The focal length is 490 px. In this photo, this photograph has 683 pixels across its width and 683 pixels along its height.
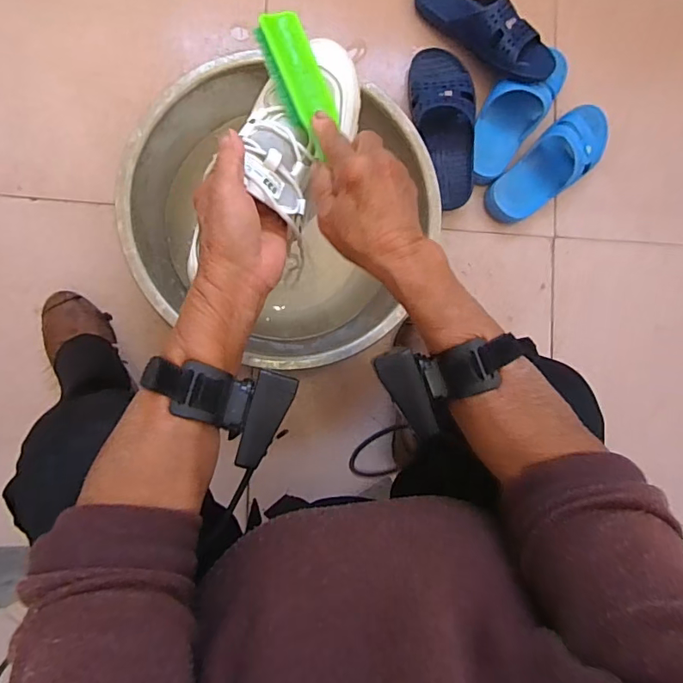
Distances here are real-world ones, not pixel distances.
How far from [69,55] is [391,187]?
0.644m

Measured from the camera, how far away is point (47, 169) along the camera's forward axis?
70.7 cm

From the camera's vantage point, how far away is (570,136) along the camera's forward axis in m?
0.770

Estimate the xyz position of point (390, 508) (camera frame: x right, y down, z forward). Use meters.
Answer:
(0.036, 0.125, 0.365)

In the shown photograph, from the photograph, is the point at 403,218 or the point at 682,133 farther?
the point at 682,133

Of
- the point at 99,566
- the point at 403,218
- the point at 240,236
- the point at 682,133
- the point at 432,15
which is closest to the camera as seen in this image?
the point at 99,566

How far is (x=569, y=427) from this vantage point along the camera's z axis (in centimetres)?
32.1

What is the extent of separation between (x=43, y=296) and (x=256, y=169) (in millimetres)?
506

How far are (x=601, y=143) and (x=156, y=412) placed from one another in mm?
823

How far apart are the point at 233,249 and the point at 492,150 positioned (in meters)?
0.603

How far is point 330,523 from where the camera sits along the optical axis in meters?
0.353

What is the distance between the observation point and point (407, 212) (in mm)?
355

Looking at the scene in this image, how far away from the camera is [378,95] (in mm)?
652

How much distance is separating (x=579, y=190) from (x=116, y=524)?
2.785ft

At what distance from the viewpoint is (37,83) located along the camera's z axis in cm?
70.3

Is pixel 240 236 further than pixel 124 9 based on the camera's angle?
No

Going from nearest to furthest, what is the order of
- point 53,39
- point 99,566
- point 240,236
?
point 99,566 → point 240,236 → point 53,39

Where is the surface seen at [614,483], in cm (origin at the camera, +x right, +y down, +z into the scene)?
(16.2, 8.4, 29.0)

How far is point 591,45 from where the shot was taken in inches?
33.19

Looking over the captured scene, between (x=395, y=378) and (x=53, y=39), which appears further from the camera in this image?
(x=53, y=39)

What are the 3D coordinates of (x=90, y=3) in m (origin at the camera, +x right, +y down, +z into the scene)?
(-0.370, -0.498, 0.722)

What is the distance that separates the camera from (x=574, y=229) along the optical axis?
82.6cm

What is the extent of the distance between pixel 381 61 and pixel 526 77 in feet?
0.758
